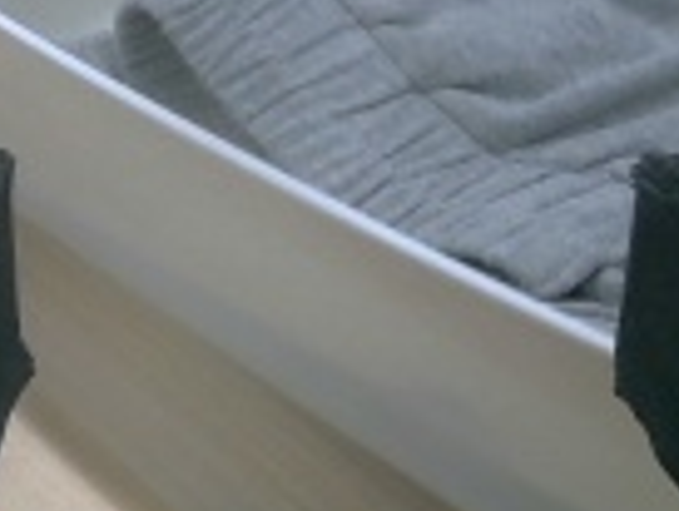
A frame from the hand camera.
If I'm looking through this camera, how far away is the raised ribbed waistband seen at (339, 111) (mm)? About 253 mm
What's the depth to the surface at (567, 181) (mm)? About 236 mm
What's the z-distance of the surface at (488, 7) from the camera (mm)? About 273 mm
